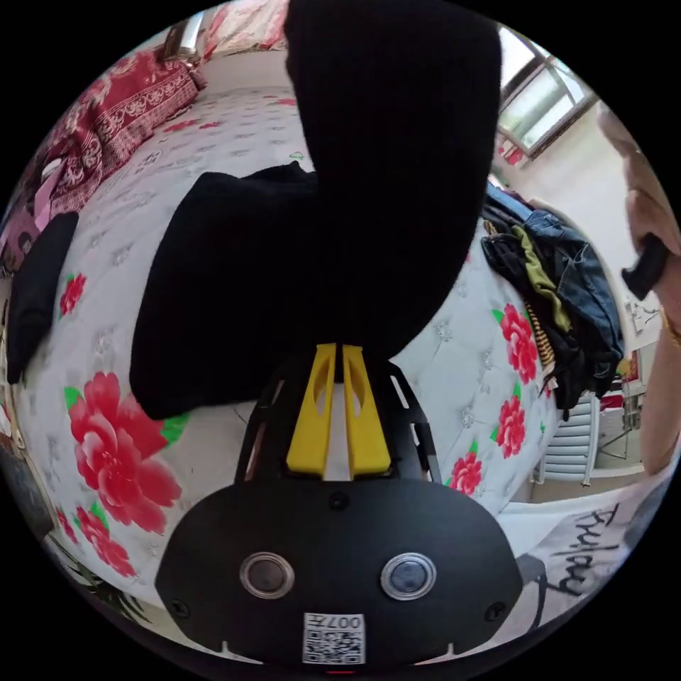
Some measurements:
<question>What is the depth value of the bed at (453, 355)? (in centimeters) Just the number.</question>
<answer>29.4</answer>
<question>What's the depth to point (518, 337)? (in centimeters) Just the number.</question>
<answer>37.8</answer>
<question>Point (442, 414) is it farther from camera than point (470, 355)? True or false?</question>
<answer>False</answer>
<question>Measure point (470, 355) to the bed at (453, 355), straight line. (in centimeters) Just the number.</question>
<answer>4.6</answer>
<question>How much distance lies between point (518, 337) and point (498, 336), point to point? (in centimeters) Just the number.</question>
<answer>10.7</answer>
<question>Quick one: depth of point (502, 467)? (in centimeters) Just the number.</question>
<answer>27.4</answer>
